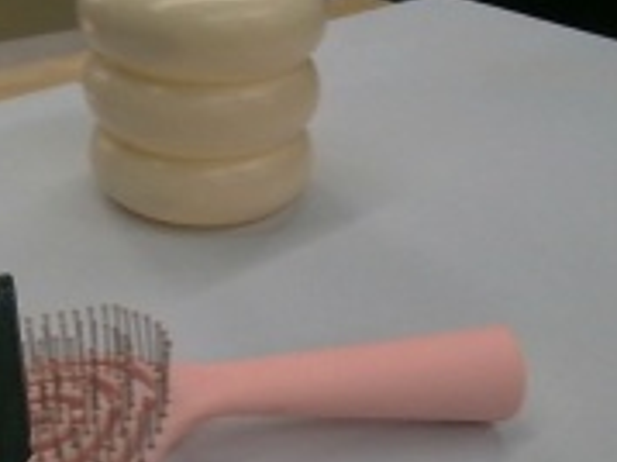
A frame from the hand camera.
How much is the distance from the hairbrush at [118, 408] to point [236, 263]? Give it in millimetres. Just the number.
114

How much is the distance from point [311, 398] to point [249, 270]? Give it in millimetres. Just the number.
98

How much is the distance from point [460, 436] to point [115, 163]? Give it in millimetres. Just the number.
184

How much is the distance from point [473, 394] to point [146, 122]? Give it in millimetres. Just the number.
167

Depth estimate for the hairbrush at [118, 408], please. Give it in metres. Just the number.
0.204

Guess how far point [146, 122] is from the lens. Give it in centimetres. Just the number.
30.2

